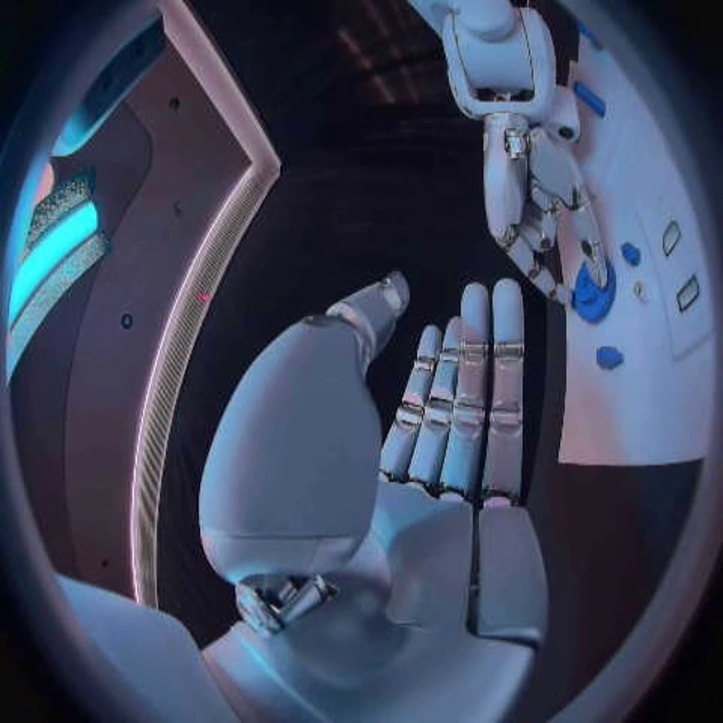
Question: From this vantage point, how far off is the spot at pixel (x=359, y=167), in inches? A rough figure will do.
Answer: Around 42 in

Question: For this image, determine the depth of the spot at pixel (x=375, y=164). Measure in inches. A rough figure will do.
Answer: Around 40 in

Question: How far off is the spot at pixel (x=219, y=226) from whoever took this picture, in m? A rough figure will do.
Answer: Around 1.14 m

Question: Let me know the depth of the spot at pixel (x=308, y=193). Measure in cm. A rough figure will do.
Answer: Around 116 cm

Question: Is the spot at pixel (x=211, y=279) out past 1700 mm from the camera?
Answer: No

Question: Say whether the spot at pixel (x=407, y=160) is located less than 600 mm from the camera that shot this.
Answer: No

